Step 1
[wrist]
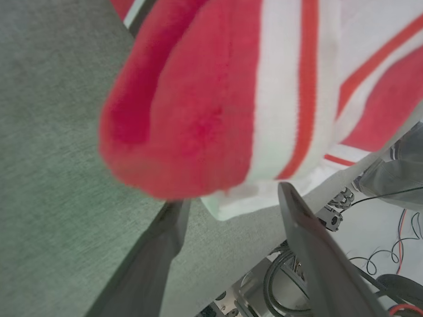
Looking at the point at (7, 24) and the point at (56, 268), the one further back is the point at (56, 268).
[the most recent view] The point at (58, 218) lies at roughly 10.7 cm from the camera.
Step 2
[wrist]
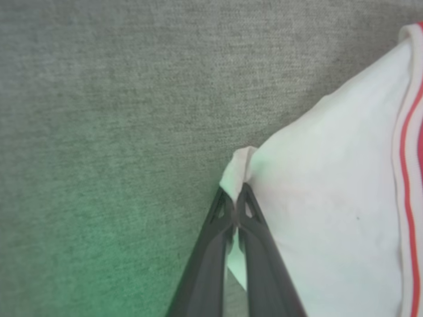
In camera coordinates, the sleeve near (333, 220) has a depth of 9.4 cm.
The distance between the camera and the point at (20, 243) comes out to 8.3 cm.
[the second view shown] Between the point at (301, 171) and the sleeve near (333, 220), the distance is 2.9 cm.
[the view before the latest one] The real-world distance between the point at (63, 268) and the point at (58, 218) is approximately 2.8 cm.
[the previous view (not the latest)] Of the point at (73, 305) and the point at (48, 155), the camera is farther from the point at (73, 305).
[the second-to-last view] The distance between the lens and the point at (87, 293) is 12.5 cm.
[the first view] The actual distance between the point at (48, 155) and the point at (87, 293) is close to 7.8 cm.
